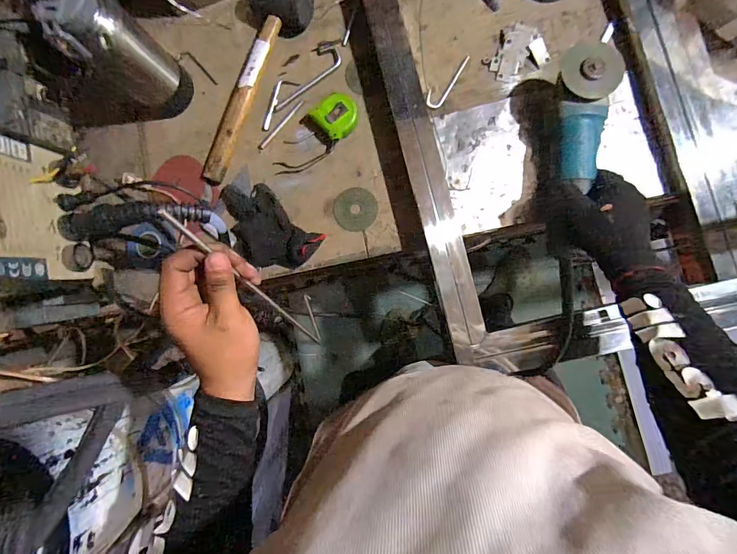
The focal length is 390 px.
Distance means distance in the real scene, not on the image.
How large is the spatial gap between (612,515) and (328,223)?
496 millimetres

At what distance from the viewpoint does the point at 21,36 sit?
1.562 feet

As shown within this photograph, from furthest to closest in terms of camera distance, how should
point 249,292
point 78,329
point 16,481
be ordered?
point 249,292, point 78,329, point 16,481

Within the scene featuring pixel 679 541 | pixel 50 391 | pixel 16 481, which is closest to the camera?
pixel 679 541

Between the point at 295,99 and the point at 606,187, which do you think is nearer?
the point at 606,187

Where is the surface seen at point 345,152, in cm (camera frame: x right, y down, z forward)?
(-3.7, -19.7, 60.9)

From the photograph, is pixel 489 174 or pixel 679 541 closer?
pixel 679 541

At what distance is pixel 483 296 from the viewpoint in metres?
1.310

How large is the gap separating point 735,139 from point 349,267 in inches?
39.48

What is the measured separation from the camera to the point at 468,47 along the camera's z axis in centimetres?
59.6

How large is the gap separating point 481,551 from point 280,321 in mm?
1217

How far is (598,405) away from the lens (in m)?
0.816

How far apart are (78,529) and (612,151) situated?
2.822 ft

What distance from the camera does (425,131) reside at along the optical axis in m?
0.577

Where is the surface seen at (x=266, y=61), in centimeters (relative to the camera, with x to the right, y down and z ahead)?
(-16.2, -34.0, 58.9)

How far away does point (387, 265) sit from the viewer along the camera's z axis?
4.409ft

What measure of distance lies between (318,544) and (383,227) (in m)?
0.457

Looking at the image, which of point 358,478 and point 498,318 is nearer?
point 358,478

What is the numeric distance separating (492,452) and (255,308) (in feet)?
3.593

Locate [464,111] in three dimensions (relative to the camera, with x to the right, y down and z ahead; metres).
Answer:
(0.145, -0.253, 0.595)

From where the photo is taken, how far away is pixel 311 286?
1369 millimetres

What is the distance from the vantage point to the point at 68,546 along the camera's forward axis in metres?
0.431

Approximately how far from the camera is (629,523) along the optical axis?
20.1cm
